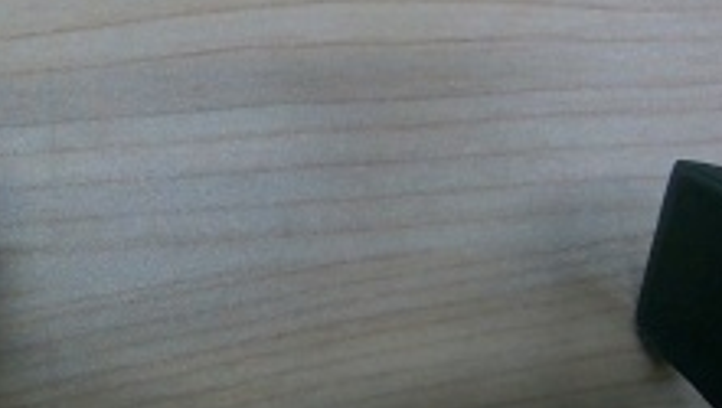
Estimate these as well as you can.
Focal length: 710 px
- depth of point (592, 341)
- approx. 0.102 meters
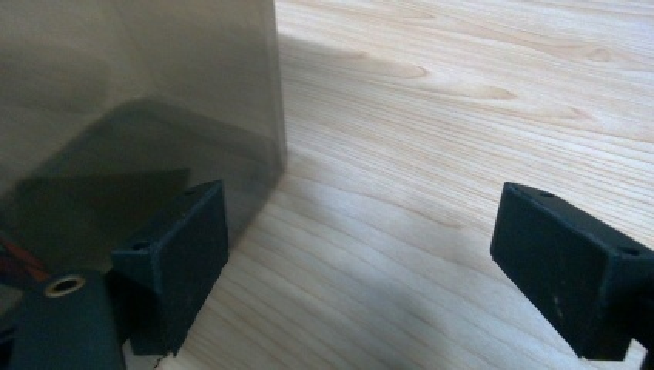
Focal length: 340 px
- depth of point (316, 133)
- approx. 0.180 meters
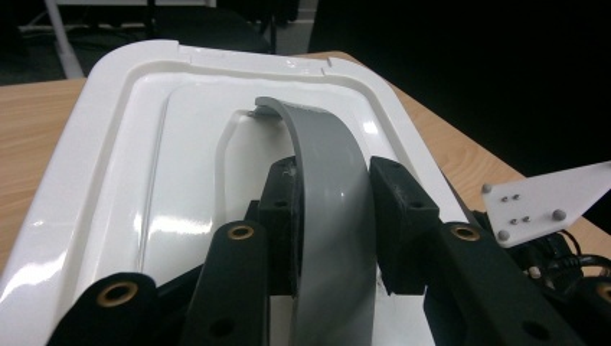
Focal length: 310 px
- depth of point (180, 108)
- approx. 0.153 meters
